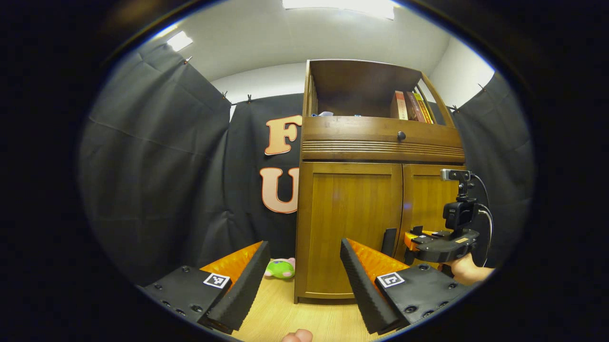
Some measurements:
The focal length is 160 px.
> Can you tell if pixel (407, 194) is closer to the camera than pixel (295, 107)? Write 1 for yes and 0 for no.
1
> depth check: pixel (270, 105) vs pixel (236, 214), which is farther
pixel (270, 105)
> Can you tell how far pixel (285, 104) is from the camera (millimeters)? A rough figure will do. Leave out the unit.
1114
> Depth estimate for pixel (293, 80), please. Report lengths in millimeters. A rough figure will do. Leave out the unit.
1354
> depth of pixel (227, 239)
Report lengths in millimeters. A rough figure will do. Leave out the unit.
876
